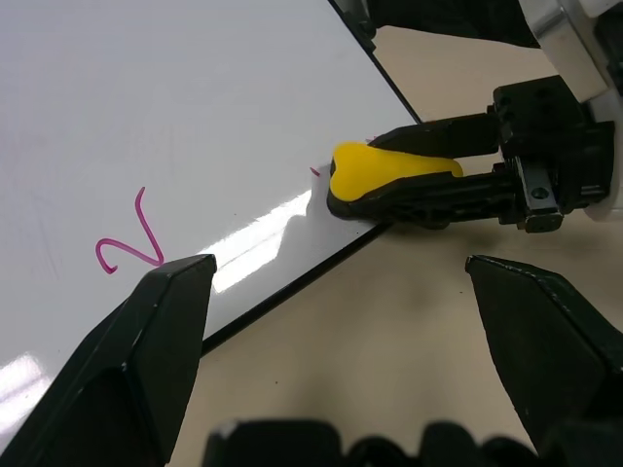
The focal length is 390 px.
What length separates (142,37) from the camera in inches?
8.13

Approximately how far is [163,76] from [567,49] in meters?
0.18

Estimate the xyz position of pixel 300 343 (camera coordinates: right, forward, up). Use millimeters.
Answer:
(-6, 193, -55)

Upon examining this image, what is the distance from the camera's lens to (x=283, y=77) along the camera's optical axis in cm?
24.5

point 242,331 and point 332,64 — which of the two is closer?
point 242,331

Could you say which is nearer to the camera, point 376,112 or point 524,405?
point 524,405

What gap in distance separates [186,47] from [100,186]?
98 mm

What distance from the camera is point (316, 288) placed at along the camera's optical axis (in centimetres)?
22.2

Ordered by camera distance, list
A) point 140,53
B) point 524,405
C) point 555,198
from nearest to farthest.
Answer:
point 524,405
point 555,198
point 140,53

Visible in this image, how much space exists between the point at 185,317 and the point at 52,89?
0.16 m

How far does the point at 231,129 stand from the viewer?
215 millimetres

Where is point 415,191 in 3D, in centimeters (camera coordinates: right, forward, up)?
(4.8, 17.9, 2.0)

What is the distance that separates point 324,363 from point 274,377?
24mm

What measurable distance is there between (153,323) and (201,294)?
27 mm

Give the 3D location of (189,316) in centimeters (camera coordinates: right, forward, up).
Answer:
(-2.7, 8.4, -1.8)

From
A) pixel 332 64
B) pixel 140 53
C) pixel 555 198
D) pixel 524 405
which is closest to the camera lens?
pixel 524 405

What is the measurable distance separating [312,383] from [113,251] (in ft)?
0.35

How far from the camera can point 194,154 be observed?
0.658 feet

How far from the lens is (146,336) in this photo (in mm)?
64

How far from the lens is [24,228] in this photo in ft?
0.52

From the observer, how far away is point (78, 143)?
17.6 cm

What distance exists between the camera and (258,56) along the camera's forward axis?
0.24m

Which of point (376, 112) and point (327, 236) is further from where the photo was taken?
point (376, 112)
